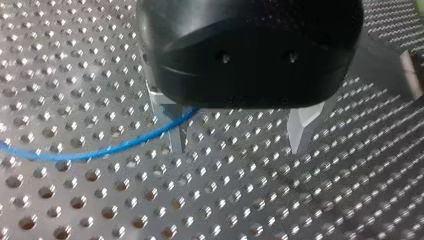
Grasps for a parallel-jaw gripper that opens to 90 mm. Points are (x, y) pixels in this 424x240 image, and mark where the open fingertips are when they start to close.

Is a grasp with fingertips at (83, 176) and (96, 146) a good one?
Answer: Yes

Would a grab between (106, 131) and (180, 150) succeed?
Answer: Yes

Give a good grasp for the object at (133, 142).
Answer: [[45, 107], [185, 166]]

